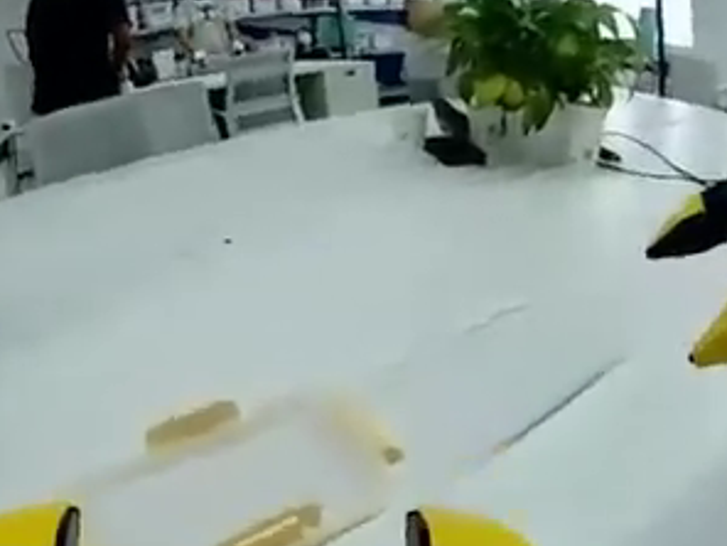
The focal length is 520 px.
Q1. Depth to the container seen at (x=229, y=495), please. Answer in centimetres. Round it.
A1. about 28 cm

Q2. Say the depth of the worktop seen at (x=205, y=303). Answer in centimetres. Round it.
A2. about 48 cm

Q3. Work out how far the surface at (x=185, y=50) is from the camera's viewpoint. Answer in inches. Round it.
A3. about 186 in

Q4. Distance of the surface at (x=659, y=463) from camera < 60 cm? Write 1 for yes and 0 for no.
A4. 1

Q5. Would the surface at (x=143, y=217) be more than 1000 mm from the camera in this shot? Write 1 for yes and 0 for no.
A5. 0

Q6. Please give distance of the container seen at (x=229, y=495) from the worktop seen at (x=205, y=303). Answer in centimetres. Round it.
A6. about 24 cm

